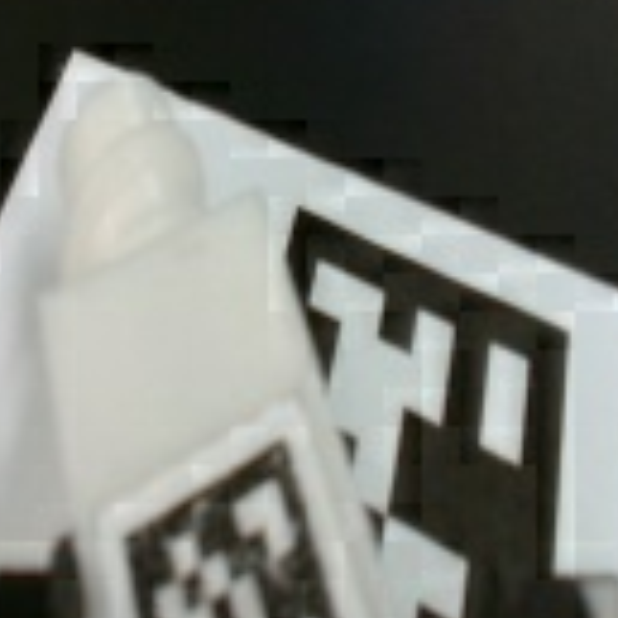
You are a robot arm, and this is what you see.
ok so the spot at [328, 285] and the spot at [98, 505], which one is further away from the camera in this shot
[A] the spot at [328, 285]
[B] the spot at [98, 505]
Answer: [A]
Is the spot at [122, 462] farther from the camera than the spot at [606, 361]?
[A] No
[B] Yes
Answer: [A]
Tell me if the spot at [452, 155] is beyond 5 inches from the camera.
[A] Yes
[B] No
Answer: [A]
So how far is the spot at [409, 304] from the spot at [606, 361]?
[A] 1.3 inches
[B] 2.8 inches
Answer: [A]
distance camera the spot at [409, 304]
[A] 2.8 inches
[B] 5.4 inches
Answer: [B]
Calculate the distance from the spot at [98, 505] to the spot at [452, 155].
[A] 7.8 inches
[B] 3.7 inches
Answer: [B]
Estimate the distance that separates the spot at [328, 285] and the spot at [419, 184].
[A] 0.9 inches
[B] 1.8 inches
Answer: [A]
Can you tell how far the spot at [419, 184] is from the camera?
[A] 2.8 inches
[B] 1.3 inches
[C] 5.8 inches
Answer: [C]
